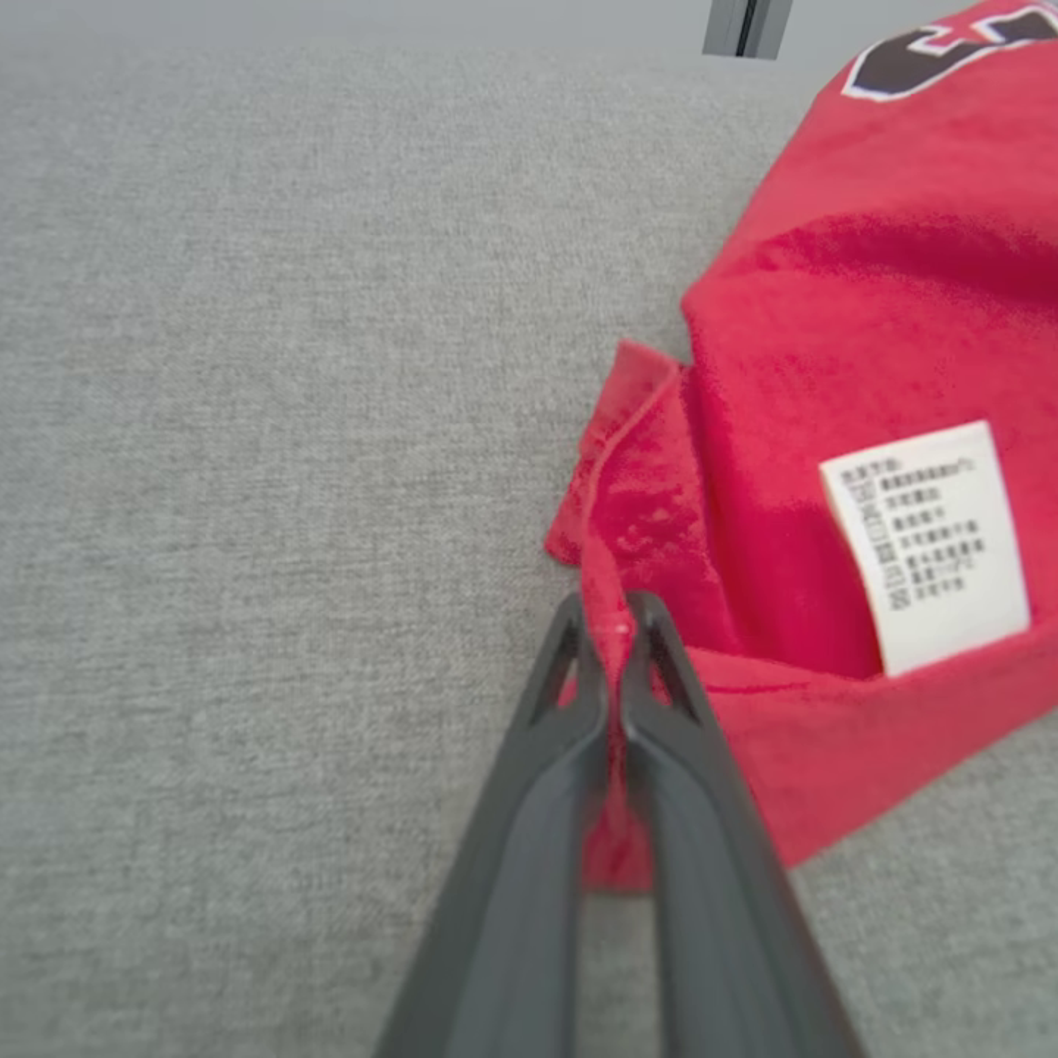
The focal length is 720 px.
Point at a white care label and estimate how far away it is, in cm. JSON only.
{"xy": [930, 548], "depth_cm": 10.7}
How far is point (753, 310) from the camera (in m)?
0.129
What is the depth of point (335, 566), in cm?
12.2
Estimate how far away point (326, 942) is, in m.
0.093
